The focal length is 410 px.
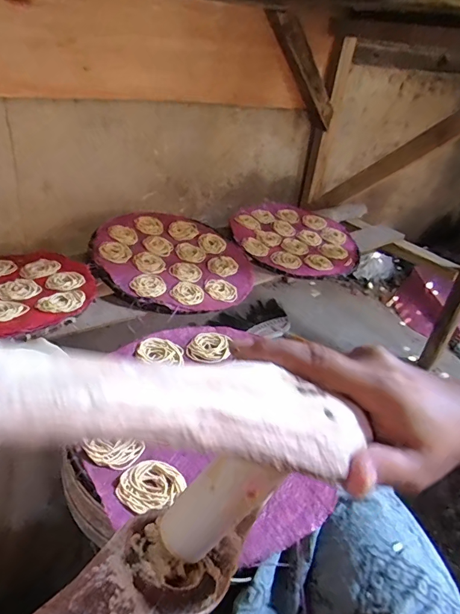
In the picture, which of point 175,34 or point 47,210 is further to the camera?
point 47,210

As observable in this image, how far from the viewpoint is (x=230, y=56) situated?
101.9 centimetres

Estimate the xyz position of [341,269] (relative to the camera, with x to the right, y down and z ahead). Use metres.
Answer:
(0.287, -0.095, 1.062)

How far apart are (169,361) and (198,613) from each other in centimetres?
42.6

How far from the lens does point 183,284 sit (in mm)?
873

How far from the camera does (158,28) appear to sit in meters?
0.898

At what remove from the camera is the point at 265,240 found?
1.083 m

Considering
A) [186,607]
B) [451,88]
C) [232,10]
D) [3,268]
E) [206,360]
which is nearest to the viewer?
[186,607]

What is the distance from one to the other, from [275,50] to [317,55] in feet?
0.408

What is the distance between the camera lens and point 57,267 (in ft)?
2.557

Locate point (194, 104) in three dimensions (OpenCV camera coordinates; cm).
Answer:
(-9.4, -53.9, 110.5)

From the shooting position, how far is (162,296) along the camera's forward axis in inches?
32.39

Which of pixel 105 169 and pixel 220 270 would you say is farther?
pixel 105 169

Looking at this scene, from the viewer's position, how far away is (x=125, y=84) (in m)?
0.966

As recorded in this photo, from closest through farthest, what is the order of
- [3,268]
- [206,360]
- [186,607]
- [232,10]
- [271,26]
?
[186,607]
[206,360]
[3,268]
[232,10]
[271,26]

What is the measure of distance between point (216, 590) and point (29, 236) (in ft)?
3.388

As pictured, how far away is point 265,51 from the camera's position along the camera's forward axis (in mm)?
1059

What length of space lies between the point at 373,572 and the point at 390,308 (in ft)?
4.151

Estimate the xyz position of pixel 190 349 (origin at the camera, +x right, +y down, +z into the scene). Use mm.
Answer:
(-62, 66, 643)

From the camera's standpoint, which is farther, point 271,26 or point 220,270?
point 271,26

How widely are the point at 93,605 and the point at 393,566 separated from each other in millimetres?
399

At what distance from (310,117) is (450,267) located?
0.624 m

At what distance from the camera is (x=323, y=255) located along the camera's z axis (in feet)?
3.567
